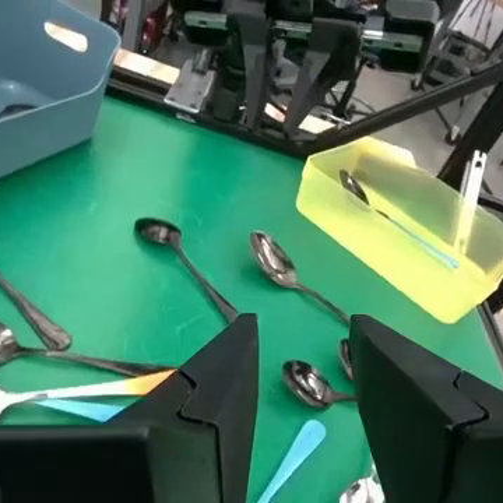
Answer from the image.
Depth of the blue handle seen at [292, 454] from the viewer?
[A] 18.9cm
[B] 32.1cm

B

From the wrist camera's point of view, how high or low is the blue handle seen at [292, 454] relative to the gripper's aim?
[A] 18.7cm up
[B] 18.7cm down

B

